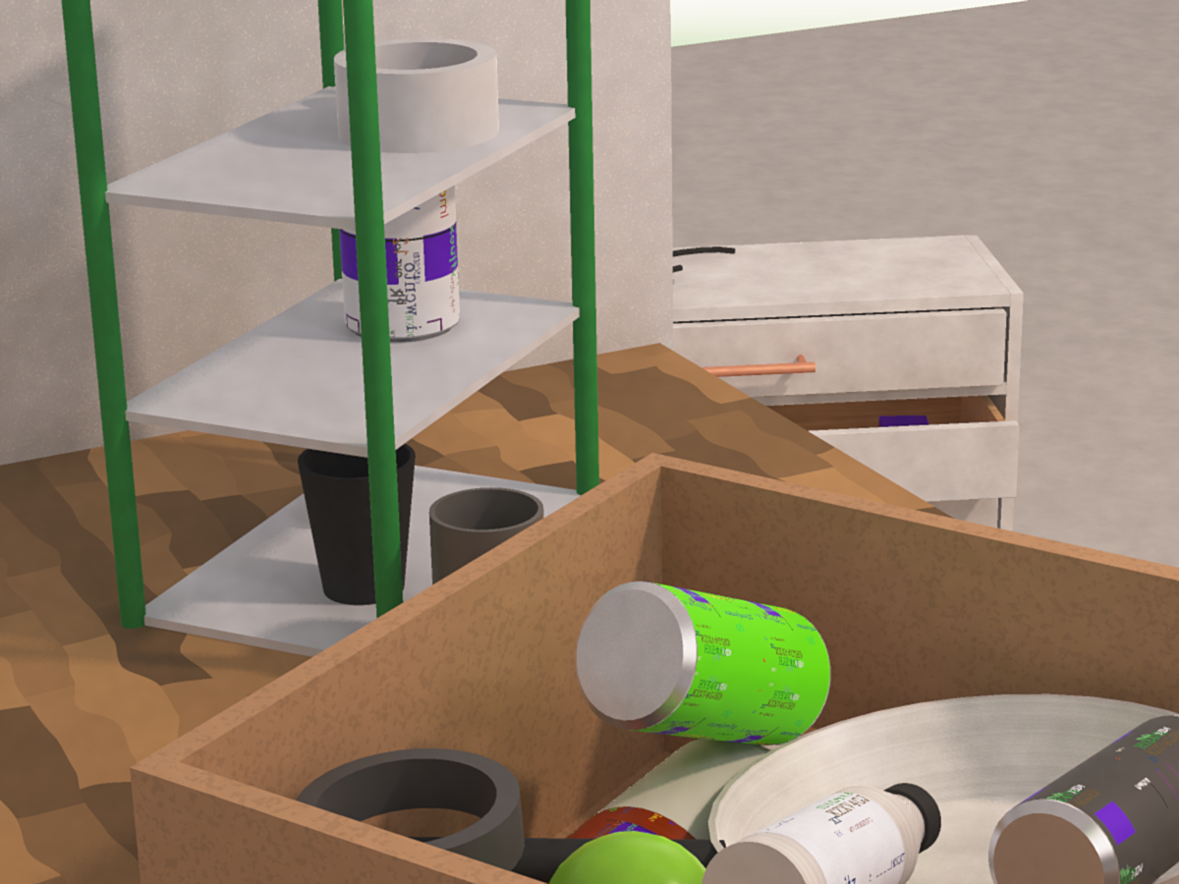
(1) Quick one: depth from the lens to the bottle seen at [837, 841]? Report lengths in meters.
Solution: around 0.96 meters
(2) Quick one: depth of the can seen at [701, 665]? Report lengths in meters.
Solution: around 1.10 meters
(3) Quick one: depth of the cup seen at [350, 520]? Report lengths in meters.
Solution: around 1.51 meters
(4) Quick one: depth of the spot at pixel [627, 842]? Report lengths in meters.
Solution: around 1.01 meters
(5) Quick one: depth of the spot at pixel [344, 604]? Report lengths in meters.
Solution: around 1.54 meters
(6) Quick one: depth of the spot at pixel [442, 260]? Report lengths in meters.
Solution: around 1.58 meters
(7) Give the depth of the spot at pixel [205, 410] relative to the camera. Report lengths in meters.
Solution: around 1.48 meters
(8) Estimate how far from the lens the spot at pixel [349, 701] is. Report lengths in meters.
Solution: around 1.11 meters
